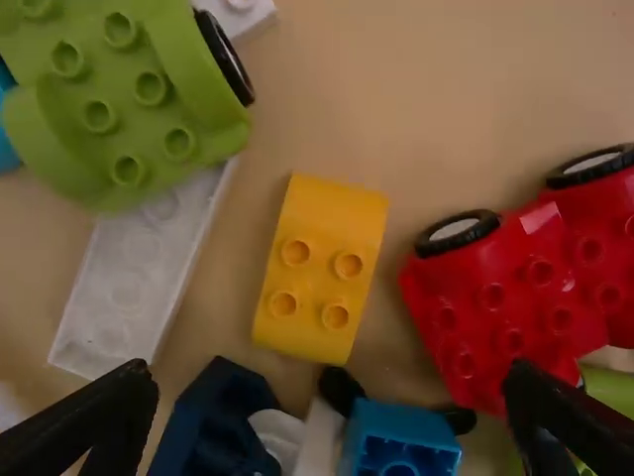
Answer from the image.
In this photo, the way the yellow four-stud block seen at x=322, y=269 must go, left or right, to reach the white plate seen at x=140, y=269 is left.
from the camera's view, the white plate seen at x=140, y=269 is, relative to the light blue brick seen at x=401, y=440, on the left.
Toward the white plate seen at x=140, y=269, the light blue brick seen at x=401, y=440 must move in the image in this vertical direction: up.
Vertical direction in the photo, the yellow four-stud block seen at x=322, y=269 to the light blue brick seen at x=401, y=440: down.
